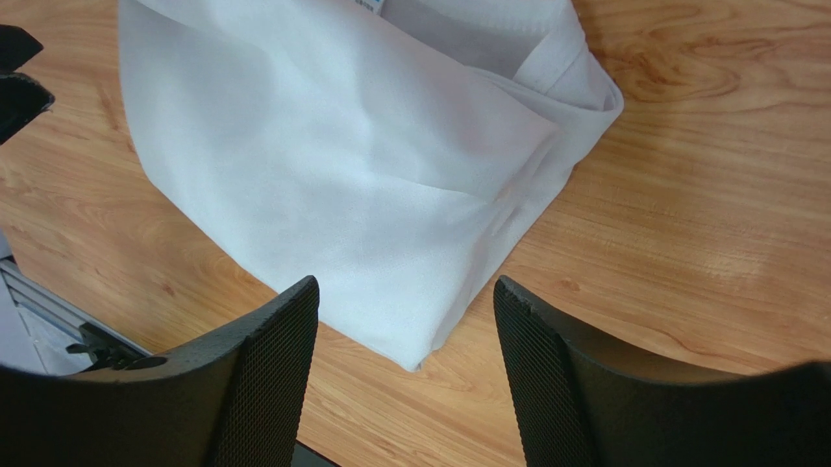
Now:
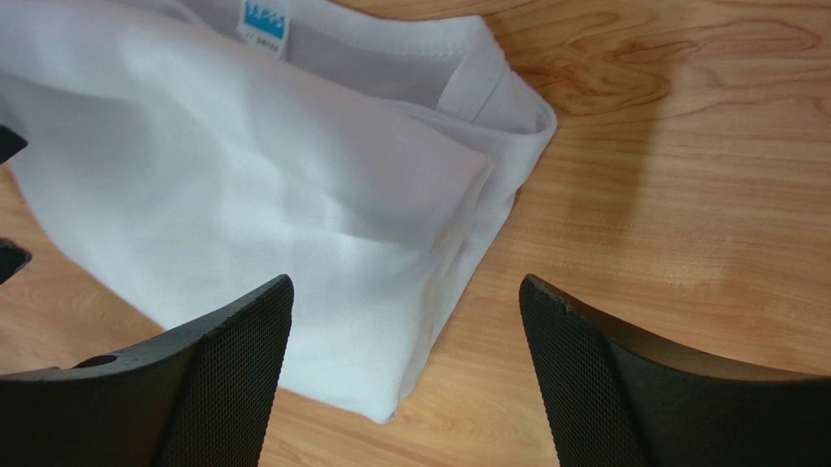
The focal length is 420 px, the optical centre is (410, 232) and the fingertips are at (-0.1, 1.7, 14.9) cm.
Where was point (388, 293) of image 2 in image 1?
[442, 241]
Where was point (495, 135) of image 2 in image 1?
[565, 108]
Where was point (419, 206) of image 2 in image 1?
[488, 160]
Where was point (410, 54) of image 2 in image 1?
[496, 26]
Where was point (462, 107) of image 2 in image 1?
[538, 79]
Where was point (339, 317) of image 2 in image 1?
[394, 258]
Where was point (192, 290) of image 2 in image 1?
[260, 221]
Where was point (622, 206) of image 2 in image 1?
[673, 193]
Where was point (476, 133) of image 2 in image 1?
[548, 105]
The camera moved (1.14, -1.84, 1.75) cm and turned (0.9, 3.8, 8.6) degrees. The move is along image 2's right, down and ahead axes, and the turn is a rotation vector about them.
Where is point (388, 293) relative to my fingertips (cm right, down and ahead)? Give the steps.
Same point in image 1: (442, 241)
Lens distortion: small
Without the rotation = (442, 241) rotated by (-0.9, -3.8, -8.6) degrees = (416, 245)
Disparity in y = 245 - 293 = -48 px
Pixels from centre = 245 - 232 = 13 px
Depth = (focal length * move down - pixels from centre * move ahead) / disparity = (420 * (-1.84) - 13 * 1.75) / (-48) = (-772.8 - 22.75) / (-48) = -795.55 / (-48) = 16.6 cm
Right of the camera = (x - centre x) * depth / focal length = (388 - 410) * 16.6 / 420 = -0.9 cm
Down from the camera = (y - centre y) * depth / focal length = (293 - 232) * 16.6 / 420 = 2.4 cm
From the fingertips = (right, down, depth) - fingertips = (-0.9, 2.4, 16.6) - (-0.1, 1.7, 14.9) = (-0.8, 0.7, 1.7) cm
Would the fingertips close on that exact spot? maybe
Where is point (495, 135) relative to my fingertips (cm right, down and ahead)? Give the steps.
Same point in image 1: (565, 108)
Lens distortion: small
Without the rotation = (565, 108) rotated by (-0.9, -3.8, -8.6) degrees = (514, 98)
Disparity in y = 98 - 135 = -37 px
Pixels from centre = 98 - 232 = -134 px
Depth = (focal length * move down - pixels from centre * move ahead) / disparity = (420 * (-1.84) - (-134) * 1.75) / (-37) = (-772.8 - (-234.5)) / (-37) = -538.3 / (-37) = 14.5 cm
Right of the camera = (x - centre x) * depth / focal length = (495 - 410) * 14.5 / 420 = 2.9 cm
Down from the camera = (y - centre y) * depth / focal length = (135 - 232) * 14.5 / 420 = -3.3 cm
From the fingertips = (right, down, depth) - fingertips = (2.9, -3.3, 14.5) - (-0.1, 1.7, 14.9) = (3.0, -5.0, -0.4) cm
Would the fingertips close on that exact spot? no
